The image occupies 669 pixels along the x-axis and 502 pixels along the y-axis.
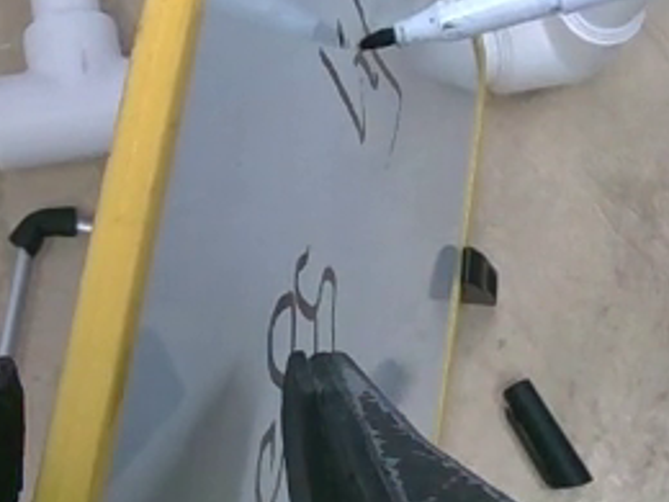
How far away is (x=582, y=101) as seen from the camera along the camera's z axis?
45.0cm

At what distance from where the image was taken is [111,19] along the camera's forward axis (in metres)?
0.399

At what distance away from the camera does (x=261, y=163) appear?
0.157 metres

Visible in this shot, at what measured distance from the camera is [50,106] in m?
0.374

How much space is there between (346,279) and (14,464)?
0.092m

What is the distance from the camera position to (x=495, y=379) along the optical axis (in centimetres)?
41.4

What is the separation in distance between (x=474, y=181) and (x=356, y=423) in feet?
1.024

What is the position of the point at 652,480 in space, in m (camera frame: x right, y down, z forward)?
(0.114, 0.082, 0.417)

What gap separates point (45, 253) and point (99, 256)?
0.941 ft

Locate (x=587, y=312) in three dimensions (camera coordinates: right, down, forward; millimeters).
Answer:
(94, 23, 428)

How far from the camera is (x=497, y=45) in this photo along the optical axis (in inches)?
16.44

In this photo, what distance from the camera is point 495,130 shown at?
44.0cm

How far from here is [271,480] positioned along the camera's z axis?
177mm

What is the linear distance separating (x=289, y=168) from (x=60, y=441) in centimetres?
7.0

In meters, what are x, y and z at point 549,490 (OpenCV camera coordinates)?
(0.075, 0.085, 0.408)

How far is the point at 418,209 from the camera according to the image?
287 mm
